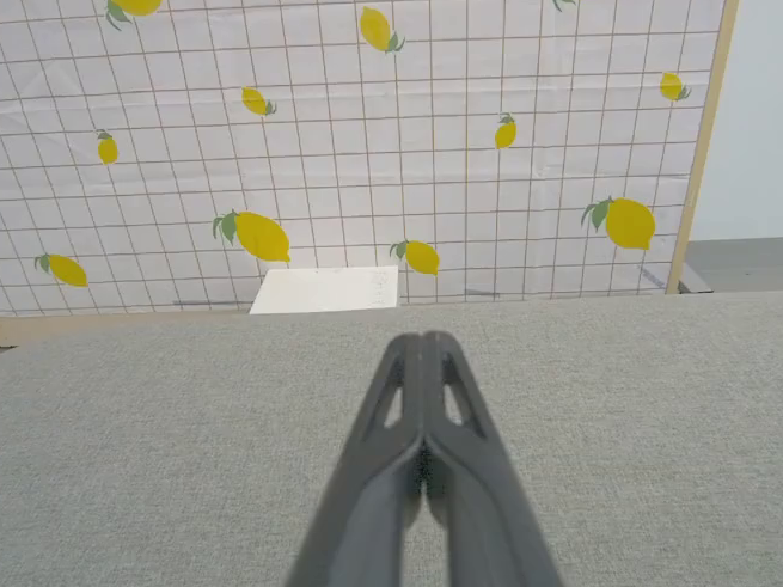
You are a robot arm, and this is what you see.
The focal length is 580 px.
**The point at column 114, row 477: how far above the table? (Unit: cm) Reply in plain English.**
Measured up from the table, the point at column 114, row 477 is at 0.0 centimeters.

